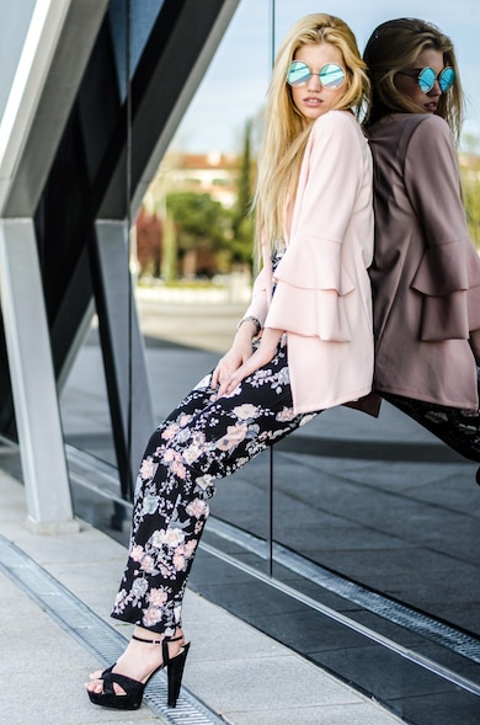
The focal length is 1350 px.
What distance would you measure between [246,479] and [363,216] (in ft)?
9.98

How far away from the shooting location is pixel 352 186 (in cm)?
350

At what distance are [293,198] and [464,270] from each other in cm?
50

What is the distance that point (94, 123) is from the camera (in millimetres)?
7138

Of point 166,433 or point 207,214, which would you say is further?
point 207,214

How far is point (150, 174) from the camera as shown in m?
6.77

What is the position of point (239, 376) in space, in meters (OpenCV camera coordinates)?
(0.00, 0.04, 3.66)

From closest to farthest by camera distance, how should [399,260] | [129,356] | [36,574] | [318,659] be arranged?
[399,260] → [318,659] → [36,574] → [129,356]

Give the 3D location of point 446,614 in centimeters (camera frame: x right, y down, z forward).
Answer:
(70, 86, 459)

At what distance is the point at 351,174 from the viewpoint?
3499 mm

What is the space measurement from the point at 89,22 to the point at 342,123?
8.38 feet

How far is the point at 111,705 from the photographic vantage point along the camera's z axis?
3.80m

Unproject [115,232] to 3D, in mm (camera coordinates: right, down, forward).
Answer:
(-669, -698, 7197)

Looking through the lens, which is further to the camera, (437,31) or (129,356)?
(129,356)

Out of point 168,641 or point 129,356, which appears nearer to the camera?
point 168,641

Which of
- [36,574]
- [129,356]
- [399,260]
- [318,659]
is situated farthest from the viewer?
[129,356]

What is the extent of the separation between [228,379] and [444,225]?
717mm

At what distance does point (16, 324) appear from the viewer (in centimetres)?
652

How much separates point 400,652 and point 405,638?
27cm

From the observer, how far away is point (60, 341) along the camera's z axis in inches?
331

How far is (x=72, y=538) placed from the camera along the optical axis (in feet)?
20.9

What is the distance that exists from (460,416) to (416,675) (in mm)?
836

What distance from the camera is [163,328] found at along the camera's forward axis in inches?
265
